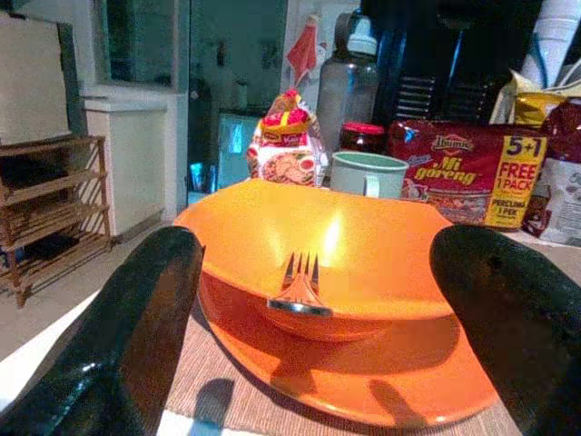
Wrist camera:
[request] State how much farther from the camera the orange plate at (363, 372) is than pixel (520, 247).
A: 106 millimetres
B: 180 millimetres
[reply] A
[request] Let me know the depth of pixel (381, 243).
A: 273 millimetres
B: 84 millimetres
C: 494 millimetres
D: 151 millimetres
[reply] A
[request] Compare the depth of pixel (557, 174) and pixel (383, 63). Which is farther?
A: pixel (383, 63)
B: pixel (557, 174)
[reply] A
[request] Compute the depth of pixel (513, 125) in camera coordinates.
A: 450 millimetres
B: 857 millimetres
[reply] A
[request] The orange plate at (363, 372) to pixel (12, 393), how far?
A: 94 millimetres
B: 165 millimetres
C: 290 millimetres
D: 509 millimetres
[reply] B
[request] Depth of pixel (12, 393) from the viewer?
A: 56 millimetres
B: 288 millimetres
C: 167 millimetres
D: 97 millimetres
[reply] C
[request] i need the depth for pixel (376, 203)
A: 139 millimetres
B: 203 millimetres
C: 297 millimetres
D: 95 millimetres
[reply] C
